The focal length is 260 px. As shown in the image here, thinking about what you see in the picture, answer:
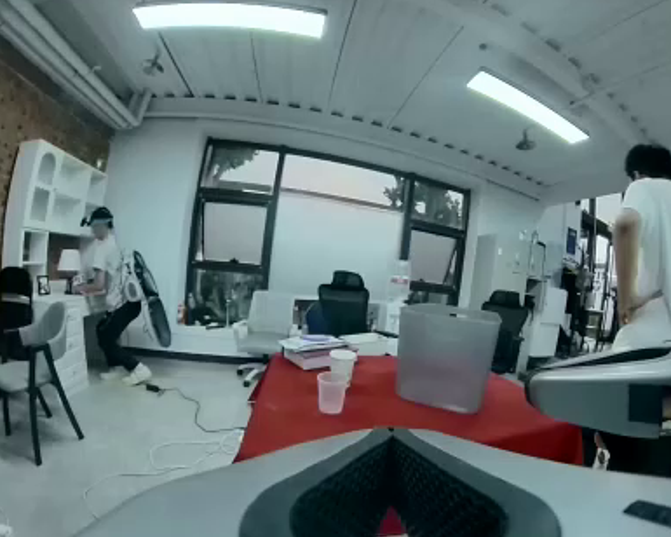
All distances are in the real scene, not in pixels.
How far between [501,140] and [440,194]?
1.119 metres

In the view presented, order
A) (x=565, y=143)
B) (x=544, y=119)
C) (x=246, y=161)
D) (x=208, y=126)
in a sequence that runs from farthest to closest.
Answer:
(x=246, y=161), (x=208, y=126), (x=565, y=143), (x=544, y=119)

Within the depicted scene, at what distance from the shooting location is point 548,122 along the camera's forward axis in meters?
1.579

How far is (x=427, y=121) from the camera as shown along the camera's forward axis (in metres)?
2.630

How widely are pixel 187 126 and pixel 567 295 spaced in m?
5.505

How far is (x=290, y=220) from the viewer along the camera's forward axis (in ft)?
10.594

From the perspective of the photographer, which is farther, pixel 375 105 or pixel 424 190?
pixel 424 190

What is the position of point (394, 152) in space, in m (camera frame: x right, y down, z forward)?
(0.670, -1.407, 3.028)

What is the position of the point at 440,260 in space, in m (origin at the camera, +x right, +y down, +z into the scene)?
(1.456, -0.132, 3.522)

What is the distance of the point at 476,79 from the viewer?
1.450 meters

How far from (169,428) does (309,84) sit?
307.1 cm

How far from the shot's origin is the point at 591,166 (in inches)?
89.54

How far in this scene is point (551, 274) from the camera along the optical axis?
2.965 m

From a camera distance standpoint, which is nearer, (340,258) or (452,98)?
(452,98)

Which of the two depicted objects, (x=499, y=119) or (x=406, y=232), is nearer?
(x=499, y=119)

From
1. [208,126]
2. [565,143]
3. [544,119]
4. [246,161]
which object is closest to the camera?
[544,119]

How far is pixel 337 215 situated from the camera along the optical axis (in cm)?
331.7

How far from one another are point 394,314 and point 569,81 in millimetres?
2567

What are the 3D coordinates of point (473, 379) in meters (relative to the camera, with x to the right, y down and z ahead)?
(0.307, 0.250, 0.510)

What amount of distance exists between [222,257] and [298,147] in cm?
162.3

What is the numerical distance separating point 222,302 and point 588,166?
189.08 inches

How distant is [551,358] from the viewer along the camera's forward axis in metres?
2.878

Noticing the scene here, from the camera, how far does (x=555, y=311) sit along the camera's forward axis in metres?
2.818
